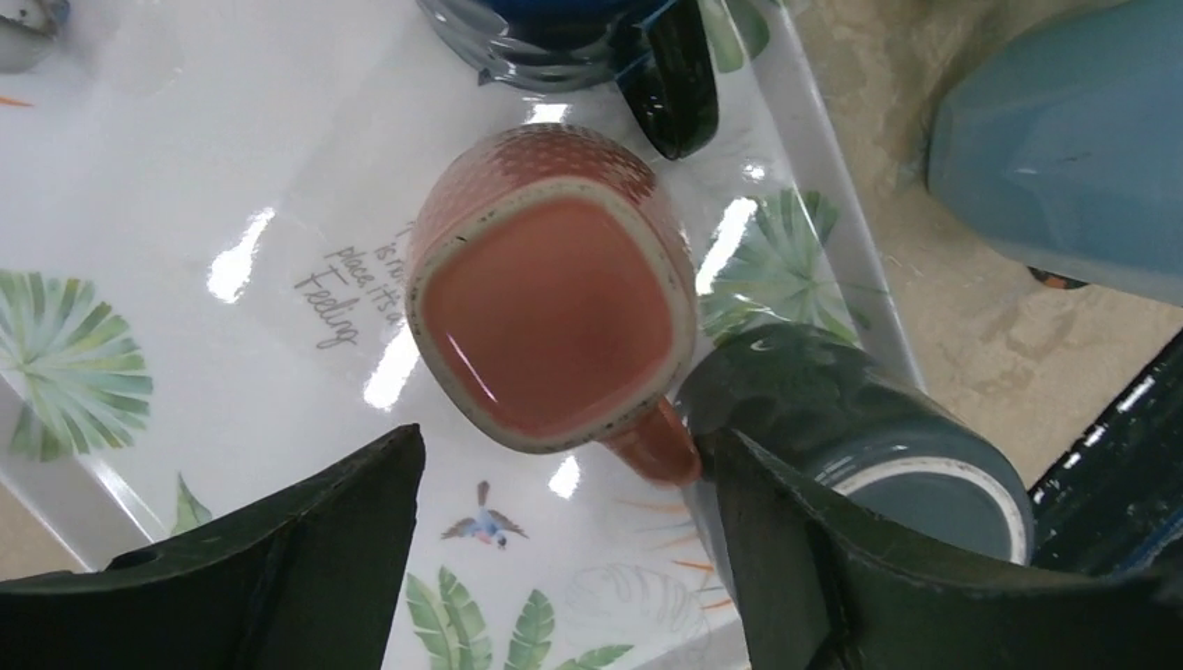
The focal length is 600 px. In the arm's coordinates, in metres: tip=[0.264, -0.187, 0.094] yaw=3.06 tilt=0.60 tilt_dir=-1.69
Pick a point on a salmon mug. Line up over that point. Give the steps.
Salmon mug: at (553, 320)
Spot straight below the gripper: (571, 354)
Offset right in the image ≈ -0.002 m
Offset up in the image ≈ 0.036 m
Image right, in the arm's axes = (cos(yaw), sin(yaw)) = (cos(3.06), sin(3.06)) = (-0.997, 0.082)
Image up, in the arm's axes = (-sin(yaw), cos(yaw)) = (-0.082, -0.997)
Move = offset right × image right + offset up × image up = -0.002 × (-0.997, 0.082) + 0.036 × (-0.082, -0.997) = (-0.001, -0.036) m
New position = tip + move = (0.264, -0.187) + (-0.001, -0.036) = (0.263, -0.223) m
Length of the move = √((-0.001)² + (-0.036)²) = 0.036 m
Already lined up (within 0.02 m)? 0.036 ≥ 0.02, so no
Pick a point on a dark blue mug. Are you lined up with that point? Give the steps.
Dark blue mug: at (544, 45)
Spot straight below the gripper: (571, 354)
Offset right in the image ≈ -0.006 m
Offset up in the image ≈ 0.093 m
Image right, in the arm's axes = (cos(yaw), sin(yaw)) = (cos(3.06), sin(3.06)) = (-0.997, 0.082)
Image up, in the arm's axes = (-sin(yaw), cos(yaw)) = (-0.082, -0.997)
Move = offset right × image right + offset up × image up = -0.006 × (-0.997, 0.082) + 0.093 × (-0.082, -0.997) = (-0.002, -0.093) m
New position = tip + move = (0.264, -0.187) + (-0.002, -0.093) = (0.262, -0.280) m
Length of the move = √((-0.002)² + (-0.093)²) = 0.093 m
Lined up (within 0.02 m)? 0.093 ≥ 0.02, so no
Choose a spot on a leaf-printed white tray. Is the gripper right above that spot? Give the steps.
Leaf-printed white tray: at (236, 133)
Spot straight below the gripper: (571, 354)
Offset right in the image ≈ -0.109 m
Offset up in the image ≈ 0.076 m
Image right, in the arm's axes = (cos(yaw), sin(yaw)) = (cos(3.06), sin(3.06)) = (-0.997, 0.082)
Image up, in the arm's axes = (-sin(yaw), cos(yaw)) = (-0.082, -0.997)
Move = offset right × image right + offset up × image up = -0.109 × (-0.997, 0.082) + 0.076 × (-0.082, -0.997) = (0.102, -0.085) m
New position = tip + move = (0.264, -0.187) + (0.102, -0.085) = (0.366, -0.272) m
Length of the move = √(0.102² + (-0.085)²) = 0.133 m
Lined up (within 0.02 m)? 0.133 ≥ 0.02, so no
